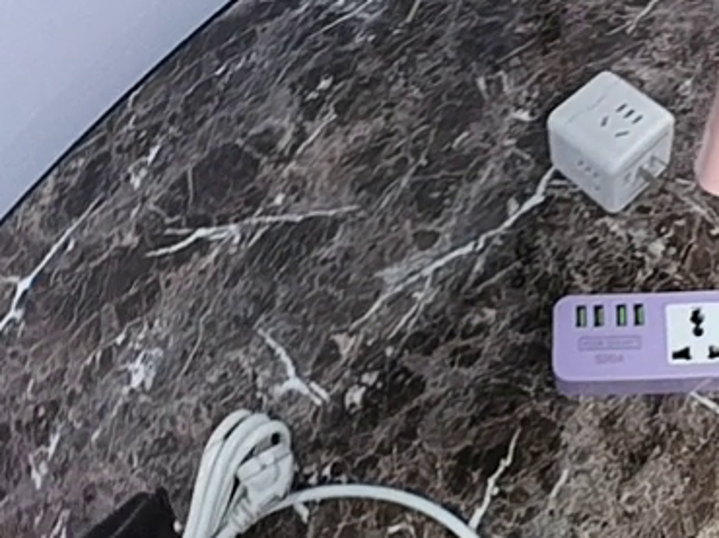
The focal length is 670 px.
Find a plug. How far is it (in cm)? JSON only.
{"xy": [609, 133], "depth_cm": 37.8}
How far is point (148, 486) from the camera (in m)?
0.37
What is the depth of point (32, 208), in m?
0.52
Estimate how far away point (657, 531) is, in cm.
30.5
